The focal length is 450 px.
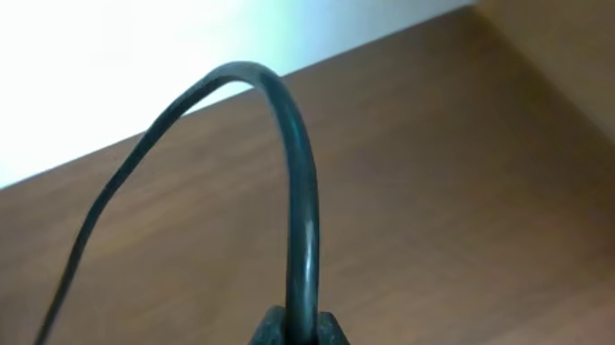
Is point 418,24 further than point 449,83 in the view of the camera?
Yes

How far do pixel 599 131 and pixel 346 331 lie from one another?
1.349 ft

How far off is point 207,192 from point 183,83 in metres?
0.144

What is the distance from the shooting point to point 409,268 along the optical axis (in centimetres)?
49.0

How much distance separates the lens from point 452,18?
0.689m

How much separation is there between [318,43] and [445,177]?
255 mm

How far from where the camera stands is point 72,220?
1.784 ft

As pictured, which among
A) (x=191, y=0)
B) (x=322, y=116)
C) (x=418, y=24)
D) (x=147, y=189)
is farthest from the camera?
(x=418, y=24)

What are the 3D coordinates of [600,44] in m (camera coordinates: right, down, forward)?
(0.346, -0.151, 0.527)

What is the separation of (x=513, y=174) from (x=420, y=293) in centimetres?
19.3

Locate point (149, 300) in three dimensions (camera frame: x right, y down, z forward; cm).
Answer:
(-17.2, 14.0, 48.8)

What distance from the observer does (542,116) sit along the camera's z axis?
23.07 inches

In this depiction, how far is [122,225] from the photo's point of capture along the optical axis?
1.762 ft

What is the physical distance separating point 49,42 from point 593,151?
0.635m

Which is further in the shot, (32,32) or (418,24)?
(418,24)

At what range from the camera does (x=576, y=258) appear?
1.594 feet

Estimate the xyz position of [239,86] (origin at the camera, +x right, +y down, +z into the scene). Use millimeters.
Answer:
(-93, -119, 622)

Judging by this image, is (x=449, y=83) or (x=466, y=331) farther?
(x=449, y=83)

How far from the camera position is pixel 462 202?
20.79 inches

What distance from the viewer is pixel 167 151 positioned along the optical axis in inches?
23.19

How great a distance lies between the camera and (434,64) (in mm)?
644

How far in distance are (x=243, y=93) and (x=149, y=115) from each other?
131mm

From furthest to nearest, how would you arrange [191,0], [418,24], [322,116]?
[418,24]
[322,116]
[191,0]
